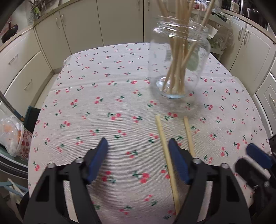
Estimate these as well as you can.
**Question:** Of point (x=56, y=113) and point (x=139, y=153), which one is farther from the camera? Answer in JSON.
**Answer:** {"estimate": "point (x=56, y=113)"}

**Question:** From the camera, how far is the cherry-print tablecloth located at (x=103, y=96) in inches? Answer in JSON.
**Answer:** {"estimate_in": 6.6}

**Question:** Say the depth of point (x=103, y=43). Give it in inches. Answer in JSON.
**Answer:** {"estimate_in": 31.6}

